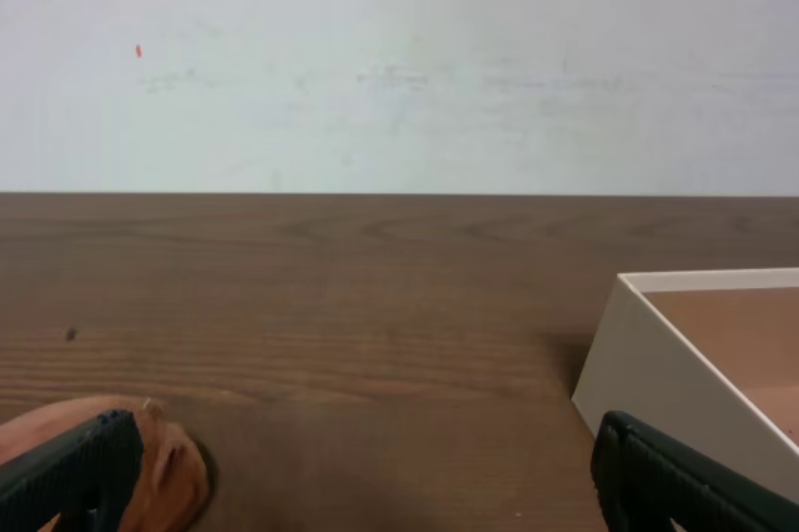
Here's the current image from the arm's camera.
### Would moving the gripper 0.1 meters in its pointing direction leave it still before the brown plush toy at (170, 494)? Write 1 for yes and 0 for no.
0

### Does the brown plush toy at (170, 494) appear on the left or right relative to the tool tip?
Left!

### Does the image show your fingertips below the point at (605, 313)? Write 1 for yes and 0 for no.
1

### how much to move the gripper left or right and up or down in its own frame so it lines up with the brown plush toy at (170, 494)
Left 0.085 meters / down 0.114 meters

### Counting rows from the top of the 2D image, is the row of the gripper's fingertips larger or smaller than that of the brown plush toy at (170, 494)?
Smaller

